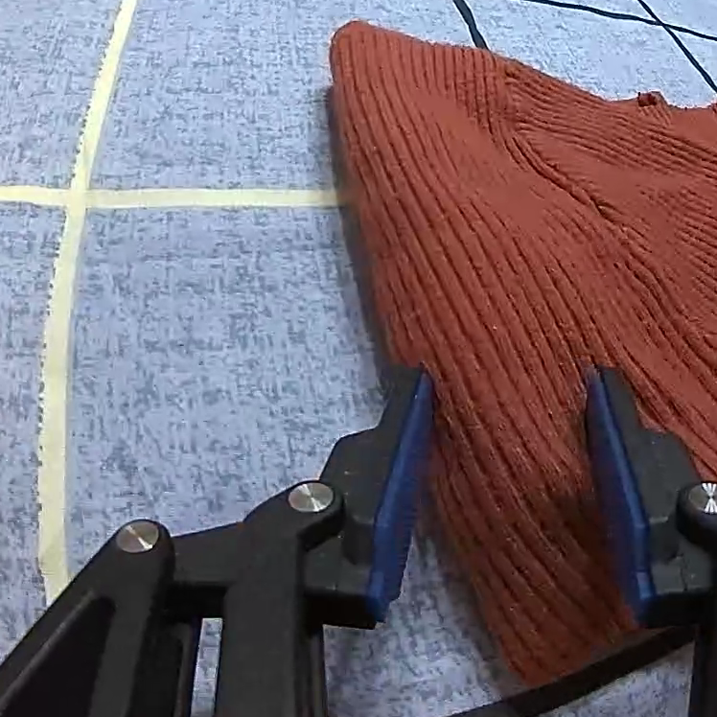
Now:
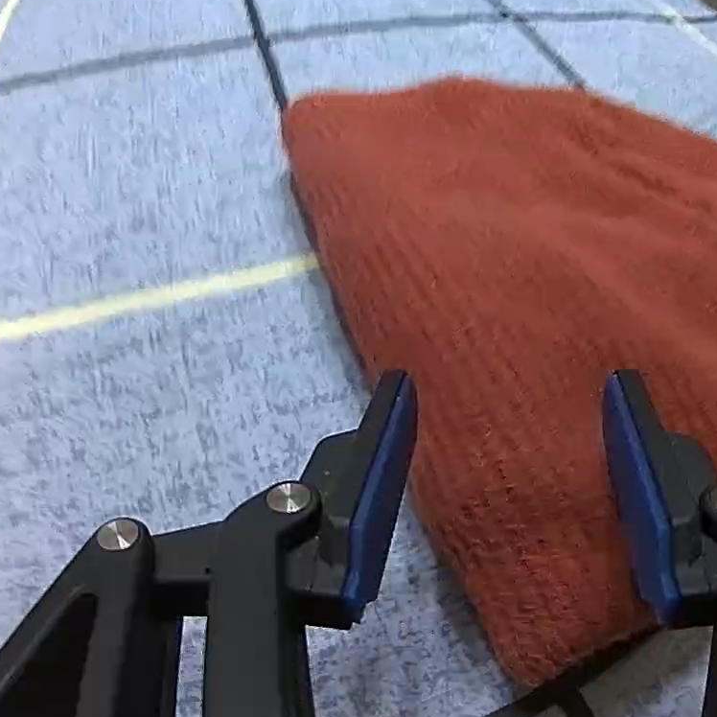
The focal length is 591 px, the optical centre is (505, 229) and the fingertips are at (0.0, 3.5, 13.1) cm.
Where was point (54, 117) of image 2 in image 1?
[244, 7]
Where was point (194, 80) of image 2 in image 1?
[391, 8]
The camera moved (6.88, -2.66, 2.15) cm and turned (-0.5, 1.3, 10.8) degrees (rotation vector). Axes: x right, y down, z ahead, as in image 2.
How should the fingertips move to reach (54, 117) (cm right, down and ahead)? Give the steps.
Same point in image 1: (244, 7)
Lens distortion: too large to triangulate
Depth by eye ≈ 21.0 cm
Right of the camera ≈ -20.8 cm
Down from the camera ≈ -5.2 cm
Offset = (right, down, depth) - fingertips = (-20.8, -5.2, 21.0) - (0.0, 3.5, 13.1) = (-20.8, -8.7, 7.9) cm
If I closed now, would that point be between the fingertips? no
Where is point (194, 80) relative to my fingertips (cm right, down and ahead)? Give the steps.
Same point in image 1: (391, 8)
Lens distortion: too large to triangulate
Depth by eye ≈ 25.0 cm
Right of the camera ≈ -15.0 cm
Down from the camera ≈ -7.2 cm
Offset = (right, down, depth) - fingertips = (-15.0, -7.2, 25.0) - (0.0, 3.5, 13.1) = (-15.0, -10.7, 11.9) cm
If I closed now, would that point be between the fingertips? no
